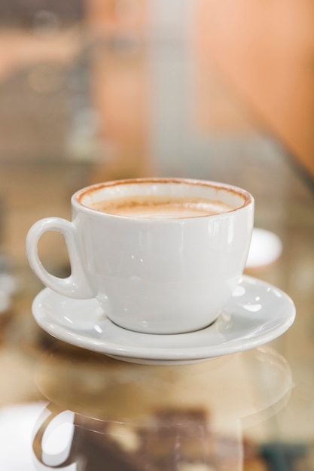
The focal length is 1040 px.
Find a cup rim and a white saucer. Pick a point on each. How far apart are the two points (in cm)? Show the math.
Cup rim: pixel (160, 180), depth ≈ 62.9 cm
White saucer: pixel (211, 341), depth ≈ 54.8 cm
Gap across the image ≈ 9.3 cm
Depth gap = 62.9 - 54.8 = 8.1 cm
Distance = sqrt(gap across the image^2 + depth gap^2) = sqrt(9.3^2 + 8.1^2) = 12.3 cm
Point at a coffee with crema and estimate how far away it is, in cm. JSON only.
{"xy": [161, 206], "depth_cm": 62.7}
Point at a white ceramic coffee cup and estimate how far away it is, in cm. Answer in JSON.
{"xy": [153, 255], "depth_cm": 53.8}
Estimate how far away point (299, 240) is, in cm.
73.1
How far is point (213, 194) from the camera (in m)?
0.613
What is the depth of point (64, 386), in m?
0.512
